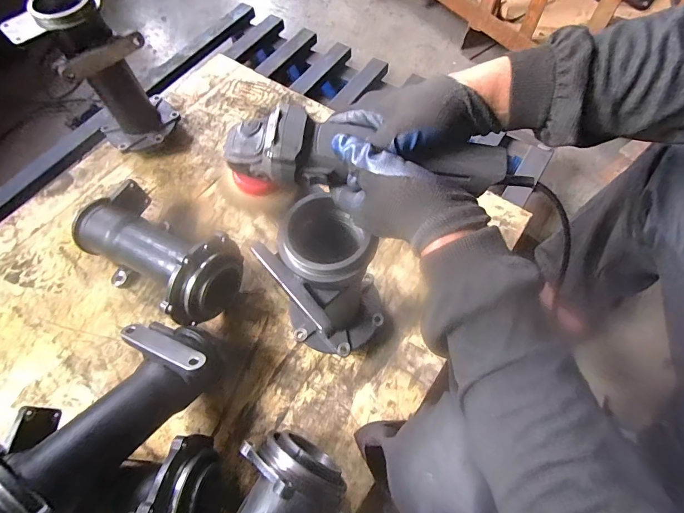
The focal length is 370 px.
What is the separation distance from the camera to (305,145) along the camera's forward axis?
35.0 centimetres

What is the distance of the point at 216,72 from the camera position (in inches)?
37.30

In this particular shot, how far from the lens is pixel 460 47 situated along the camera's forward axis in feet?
3.86

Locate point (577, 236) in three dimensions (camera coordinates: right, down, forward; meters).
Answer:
(0.406, -0.035, 0.635)

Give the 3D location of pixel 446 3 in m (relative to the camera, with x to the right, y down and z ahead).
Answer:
(0.311, -0.750, 1.094)

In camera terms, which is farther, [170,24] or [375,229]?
[170,24]

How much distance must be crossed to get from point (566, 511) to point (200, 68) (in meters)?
1.10

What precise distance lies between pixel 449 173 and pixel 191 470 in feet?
1.58

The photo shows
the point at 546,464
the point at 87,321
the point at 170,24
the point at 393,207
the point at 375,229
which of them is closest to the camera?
the point at 546,464

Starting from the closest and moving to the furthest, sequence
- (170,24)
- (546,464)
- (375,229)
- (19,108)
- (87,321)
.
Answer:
(546,464)
(375,229)
(87,321)
(19,108)
(170,24)

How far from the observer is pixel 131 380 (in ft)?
1.67

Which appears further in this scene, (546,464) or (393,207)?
(393,207)

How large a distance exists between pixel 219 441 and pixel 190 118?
0.70m

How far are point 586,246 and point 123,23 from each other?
1530mm

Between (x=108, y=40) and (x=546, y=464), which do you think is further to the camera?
(x=108, y=40)

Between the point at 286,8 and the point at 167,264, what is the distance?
3.609ft

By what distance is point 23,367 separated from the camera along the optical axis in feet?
2.06

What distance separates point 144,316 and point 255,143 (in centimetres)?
47.4

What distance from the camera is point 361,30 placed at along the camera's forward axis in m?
1.20

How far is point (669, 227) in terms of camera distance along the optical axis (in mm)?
443

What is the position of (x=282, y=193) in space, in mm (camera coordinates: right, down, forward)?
(-66, -70, 410)

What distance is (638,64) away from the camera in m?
0.28

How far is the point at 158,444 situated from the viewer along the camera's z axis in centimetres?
58.3
